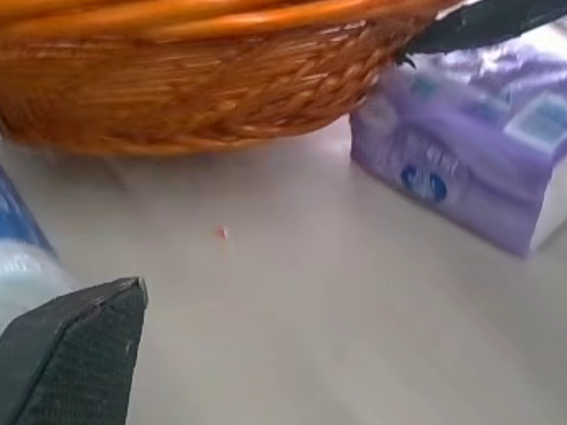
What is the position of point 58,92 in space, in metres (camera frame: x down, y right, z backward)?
(-0.044, -0.083, -0.245)

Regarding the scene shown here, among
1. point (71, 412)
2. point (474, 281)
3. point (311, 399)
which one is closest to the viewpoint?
point (71, 412)

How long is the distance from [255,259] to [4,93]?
116mm

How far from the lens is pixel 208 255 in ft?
0.90

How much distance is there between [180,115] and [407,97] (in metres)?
0.10

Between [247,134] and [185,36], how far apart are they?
6.3 centimetres

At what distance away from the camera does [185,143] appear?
264 mm

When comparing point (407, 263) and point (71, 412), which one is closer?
point (71, 412)

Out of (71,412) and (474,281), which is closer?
(71,412)

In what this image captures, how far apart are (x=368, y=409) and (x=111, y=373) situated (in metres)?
0.14

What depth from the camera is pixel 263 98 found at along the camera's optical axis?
0.847 ft

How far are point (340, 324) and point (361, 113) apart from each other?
0.376ft

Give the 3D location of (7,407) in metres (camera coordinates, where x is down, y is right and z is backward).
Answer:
(0.019, -0.027, -0.062)

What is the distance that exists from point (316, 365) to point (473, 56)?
180mm

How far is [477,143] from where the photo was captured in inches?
10.69

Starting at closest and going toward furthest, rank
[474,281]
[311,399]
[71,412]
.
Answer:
[71,412] → [311,399] → [474,281]

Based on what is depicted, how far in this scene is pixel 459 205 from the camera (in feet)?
0.96

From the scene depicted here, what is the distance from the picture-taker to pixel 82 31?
21.5 cm

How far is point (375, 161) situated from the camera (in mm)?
324

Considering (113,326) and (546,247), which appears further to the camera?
(546,247)

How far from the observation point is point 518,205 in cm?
27.1

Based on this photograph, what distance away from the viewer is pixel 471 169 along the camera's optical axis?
0.28 m

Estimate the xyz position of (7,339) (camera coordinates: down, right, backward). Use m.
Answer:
(0.015, -0.031, -0.074)
